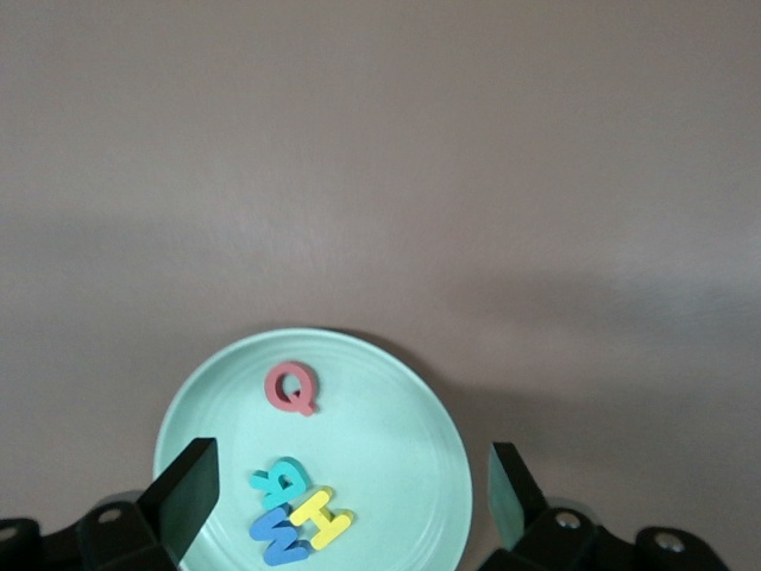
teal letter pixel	[283, 482]
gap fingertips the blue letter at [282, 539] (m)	0.179
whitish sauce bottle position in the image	no whitish sauce bottle in view
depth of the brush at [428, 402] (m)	can't see any brush
